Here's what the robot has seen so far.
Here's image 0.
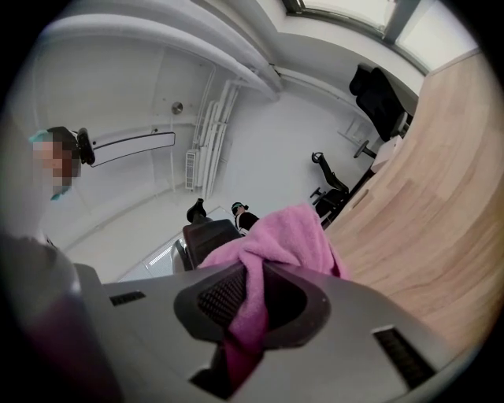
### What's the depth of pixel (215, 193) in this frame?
10.9 ft.

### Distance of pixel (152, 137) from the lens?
3.9 ft.

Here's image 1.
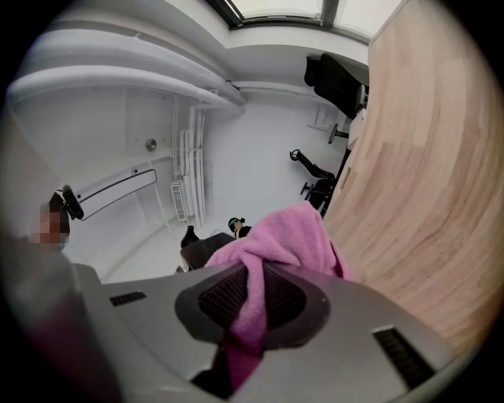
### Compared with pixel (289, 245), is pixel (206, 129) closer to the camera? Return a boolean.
False

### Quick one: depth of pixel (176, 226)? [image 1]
9.2 ft.

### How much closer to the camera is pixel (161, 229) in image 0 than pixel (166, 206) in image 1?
1.1 ft.

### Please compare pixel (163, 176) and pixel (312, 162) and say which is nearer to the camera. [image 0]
Pixel (312, 162).

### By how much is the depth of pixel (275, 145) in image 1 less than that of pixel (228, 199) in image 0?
4.2 ft.

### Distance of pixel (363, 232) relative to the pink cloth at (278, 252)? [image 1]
1.1 ft.

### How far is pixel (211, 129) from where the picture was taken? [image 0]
6.5 ft.

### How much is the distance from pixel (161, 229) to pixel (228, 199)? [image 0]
5.9 ft.

